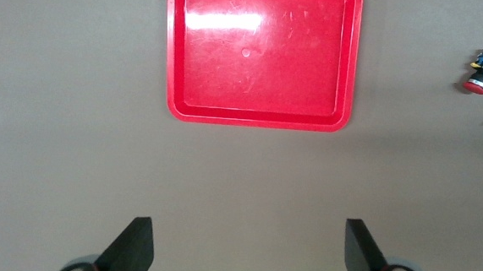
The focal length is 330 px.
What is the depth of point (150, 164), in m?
0.656
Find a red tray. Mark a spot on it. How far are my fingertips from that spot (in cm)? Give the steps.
Where the fingertips would meet: at (249, 238), depth ≈ 16.4 cm
Red tray: at (262, 46), depth ≈ 59.8 cm
Ahead = object depth − fingertip depth = 59.8 − 16.4 = 43.4 cm
Right of the fingertips ≈ -0.3 cm
Down from the fingertips ≈ -18.8 cm
Straight-line distance = √(ahead² + right² + down²) = √(43.4² + (-0.3)² + (-18.8)²) = 47.3 cm
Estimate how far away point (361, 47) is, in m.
0.592
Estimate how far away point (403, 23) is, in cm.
58.0
